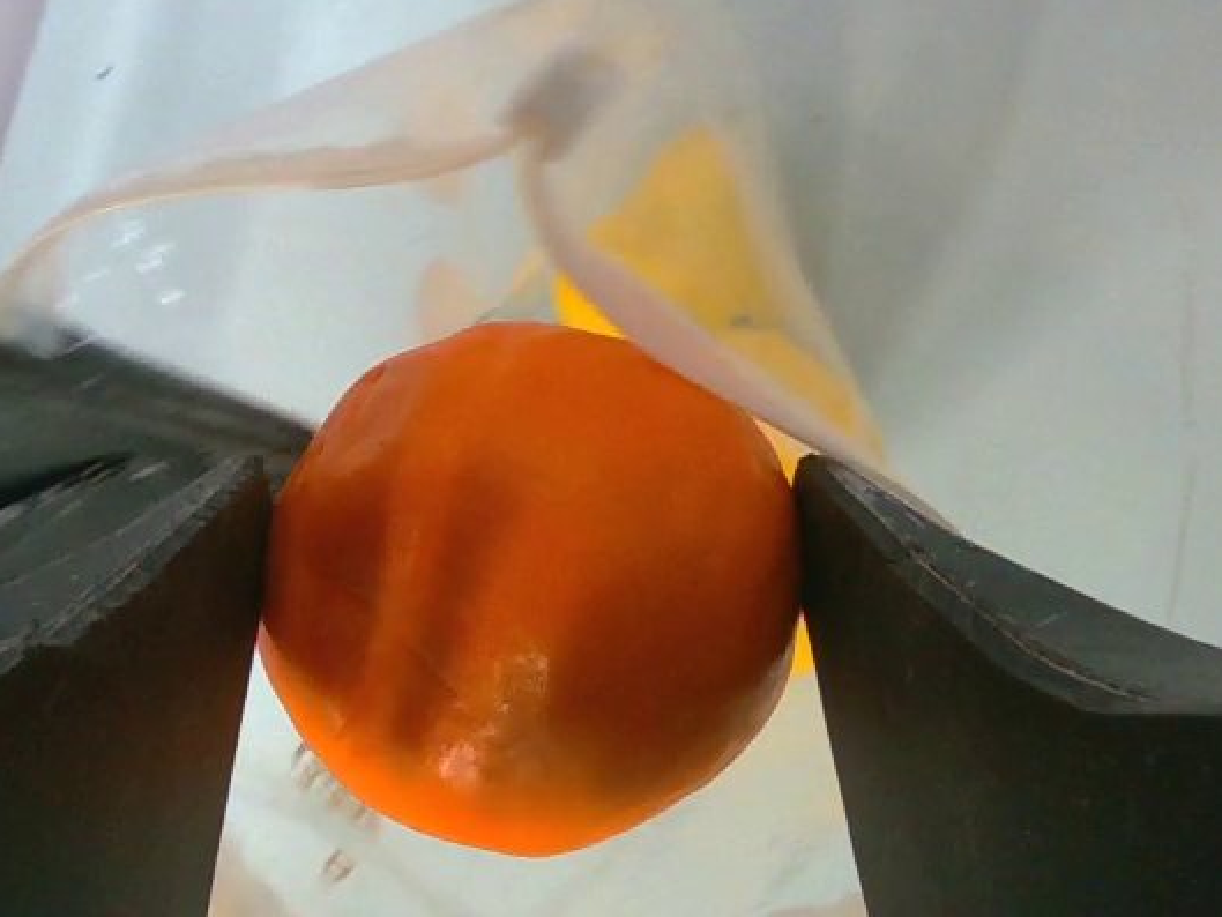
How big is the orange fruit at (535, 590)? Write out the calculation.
Actual size ≈ 6.9 cm
Edge pixels: (271, 546), (793, 633)
Apparent size = sqrt((793 - 271)^2 + (633 - 546)^2) = 529 px
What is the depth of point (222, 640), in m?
0.123
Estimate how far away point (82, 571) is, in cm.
9.9
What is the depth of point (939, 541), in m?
0.107
